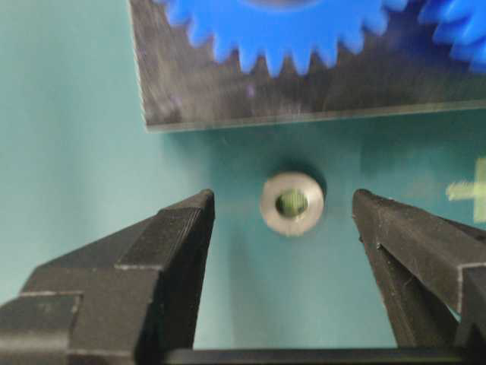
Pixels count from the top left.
Operator: Can I get the width of the small silver washer?
[A] 49 millimetres [B] 23 millimetres
Robot: B
Operator: Camera distance of the small silver washer?
[A] 184 millimetres [B] 95 millimetres [C] 50 millimetres
Robot: A
Operator: Based on this photo, what's the distance between the grey baseplate at pixel x=228, y=99 and the small silver washer at pixel x=292, y=203?
[A] 127 millimetres [B] 51 millimetres [C] 81 millimetres [D] 200 millimetres
Robot: B
Operator: Depth estimate for the grey baseplate, please.
[A] 151 millimetres [B] 82 millimetres
Robot: A
